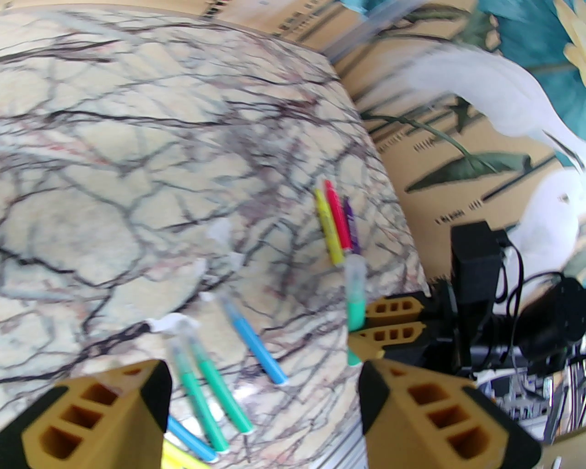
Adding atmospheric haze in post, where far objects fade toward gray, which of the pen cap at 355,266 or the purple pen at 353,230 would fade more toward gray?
The purple pen.
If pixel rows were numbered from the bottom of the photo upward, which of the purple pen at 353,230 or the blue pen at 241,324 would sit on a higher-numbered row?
The purple pen.
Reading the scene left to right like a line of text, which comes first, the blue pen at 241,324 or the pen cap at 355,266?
The blue pen.
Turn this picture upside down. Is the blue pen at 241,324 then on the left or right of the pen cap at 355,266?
Right.
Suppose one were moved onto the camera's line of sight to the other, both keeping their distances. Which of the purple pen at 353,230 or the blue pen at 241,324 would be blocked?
The purple pen.
